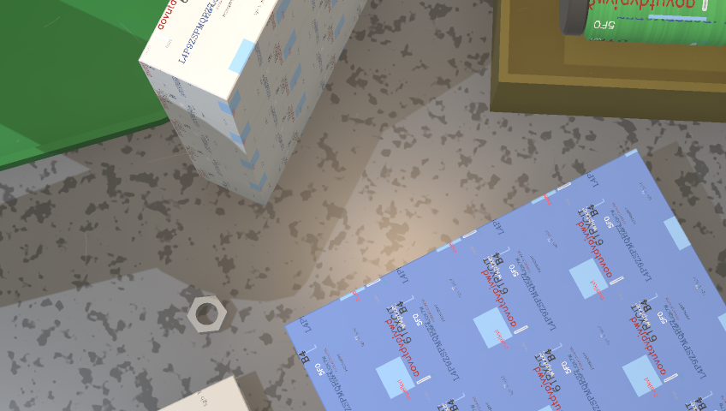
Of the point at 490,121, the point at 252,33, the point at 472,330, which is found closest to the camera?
the point at 252,33

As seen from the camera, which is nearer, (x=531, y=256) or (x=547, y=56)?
(x=531, y=256)

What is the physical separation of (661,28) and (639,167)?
105 mm

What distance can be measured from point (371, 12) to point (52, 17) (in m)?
0.247

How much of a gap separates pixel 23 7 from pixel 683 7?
0.499m

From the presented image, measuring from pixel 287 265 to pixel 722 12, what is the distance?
366 mm

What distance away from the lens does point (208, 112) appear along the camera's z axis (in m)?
0.796

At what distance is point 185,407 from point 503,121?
12.58 inches

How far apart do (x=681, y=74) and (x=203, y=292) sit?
0.399 metres

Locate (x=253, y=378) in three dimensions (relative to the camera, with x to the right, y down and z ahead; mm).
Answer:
(-80, 127, 987)

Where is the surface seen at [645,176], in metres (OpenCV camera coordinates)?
(0.201, -0.020, 0.962)

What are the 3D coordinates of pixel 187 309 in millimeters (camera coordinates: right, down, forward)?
(-129, 77, 998)

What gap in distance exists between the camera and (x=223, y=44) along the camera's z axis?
75.1cm

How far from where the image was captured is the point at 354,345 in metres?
0.937

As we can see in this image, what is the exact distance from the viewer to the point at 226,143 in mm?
857

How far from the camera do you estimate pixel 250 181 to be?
0.943 metres

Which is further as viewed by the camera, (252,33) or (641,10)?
(641,10)

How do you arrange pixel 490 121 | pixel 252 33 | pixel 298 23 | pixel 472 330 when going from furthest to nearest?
1. pixel 490 121
2. pixel 472 330
3. pixel 298 23
4. pixel 252 33

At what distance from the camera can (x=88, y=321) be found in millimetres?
997

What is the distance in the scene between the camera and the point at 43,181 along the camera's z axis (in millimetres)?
1020

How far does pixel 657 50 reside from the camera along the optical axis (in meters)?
1.035

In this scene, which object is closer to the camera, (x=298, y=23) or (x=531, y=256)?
(x=298, y=23)

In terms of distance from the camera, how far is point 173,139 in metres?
1.026
